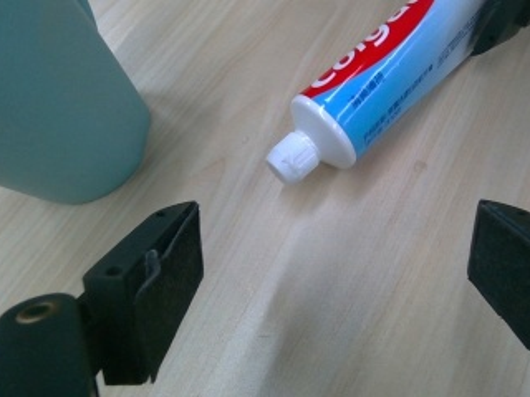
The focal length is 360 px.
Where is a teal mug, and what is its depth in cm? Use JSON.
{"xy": [52, 116], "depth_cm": 12.7}
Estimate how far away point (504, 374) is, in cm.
13.2
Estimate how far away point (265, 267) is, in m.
0.16
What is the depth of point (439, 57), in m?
0.16
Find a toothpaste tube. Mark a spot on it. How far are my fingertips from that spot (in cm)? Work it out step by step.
Where the fingertips would meet: at (332, 222), depth ≈ 11.4 cm
Toothpaste tube: at (361, 95), depth ≈ 14.1 cm
Forward = object depth - fingertip depth = 14.1 - 11.4 = 2.7 cm
Right of the fingertips ≈ 1.4 cm
Down from the fingertips ≈ -4.8 cm
Total distance = √(forward² + right² + down²) = √(2.7² + 1.4² + (-4.8)²) = 5.7 cm
